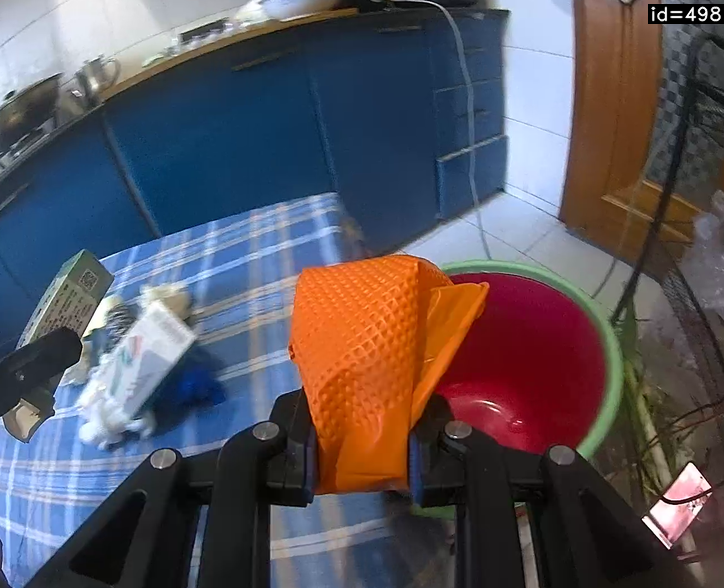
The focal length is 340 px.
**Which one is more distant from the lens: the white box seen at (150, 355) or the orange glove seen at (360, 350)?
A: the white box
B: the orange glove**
A

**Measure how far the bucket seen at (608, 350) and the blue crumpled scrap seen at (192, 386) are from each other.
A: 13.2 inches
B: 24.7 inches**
A

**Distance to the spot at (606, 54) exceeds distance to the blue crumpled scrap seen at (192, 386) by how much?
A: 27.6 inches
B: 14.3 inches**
B

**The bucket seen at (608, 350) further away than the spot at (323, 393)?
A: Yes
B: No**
A

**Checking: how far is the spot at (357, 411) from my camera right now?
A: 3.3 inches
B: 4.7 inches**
A

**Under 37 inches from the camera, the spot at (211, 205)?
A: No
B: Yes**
B

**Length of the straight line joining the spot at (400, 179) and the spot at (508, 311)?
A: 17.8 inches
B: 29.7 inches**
B

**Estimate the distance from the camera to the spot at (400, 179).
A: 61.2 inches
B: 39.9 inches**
B

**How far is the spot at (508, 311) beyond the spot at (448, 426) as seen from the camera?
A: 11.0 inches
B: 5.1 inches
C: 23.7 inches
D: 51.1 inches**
A

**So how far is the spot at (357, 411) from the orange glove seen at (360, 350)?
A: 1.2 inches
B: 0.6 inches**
B

